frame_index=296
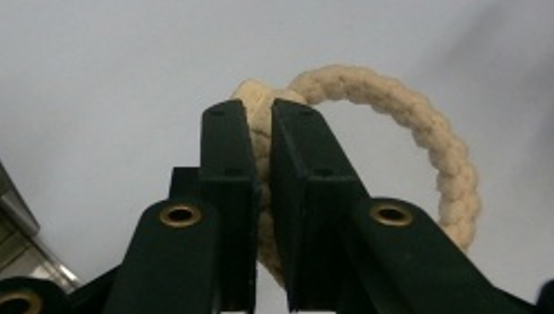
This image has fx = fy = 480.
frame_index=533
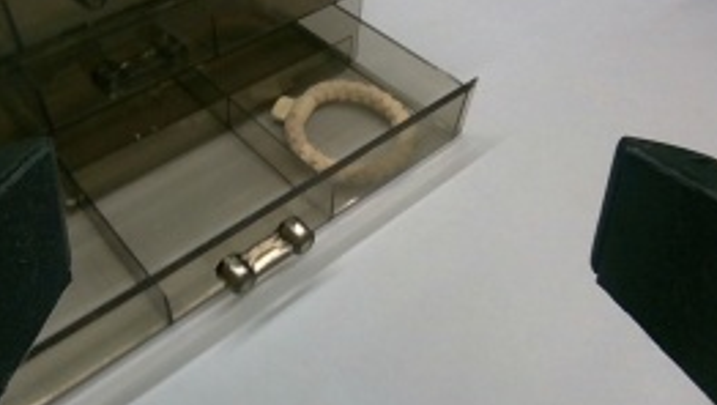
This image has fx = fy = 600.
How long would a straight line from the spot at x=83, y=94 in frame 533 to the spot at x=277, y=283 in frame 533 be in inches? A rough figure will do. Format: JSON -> {"estimate_in": 4}
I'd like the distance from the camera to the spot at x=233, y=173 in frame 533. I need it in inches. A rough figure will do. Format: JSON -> {"estimate_in": 10}
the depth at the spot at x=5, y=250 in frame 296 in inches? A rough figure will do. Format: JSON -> {"estimate_in": 8}
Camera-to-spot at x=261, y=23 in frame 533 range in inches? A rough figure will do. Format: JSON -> {"estimate_in": 10}
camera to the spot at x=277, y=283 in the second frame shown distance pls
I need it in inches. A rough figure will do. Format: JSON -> {"estimate_in": 8}
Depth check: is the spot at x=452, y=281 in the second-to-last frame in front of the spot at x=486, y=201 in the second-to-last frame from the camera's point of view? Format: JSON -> {"estimate": true}
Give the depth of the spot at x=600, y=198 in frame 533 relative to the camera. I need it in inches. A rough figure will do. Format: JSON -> {"estimate_in": 10}
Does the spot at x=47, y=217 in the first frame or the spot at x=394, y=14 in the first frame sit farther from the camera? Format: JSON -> {"estimate": "spot at x=394, y=14 in the first frame"}
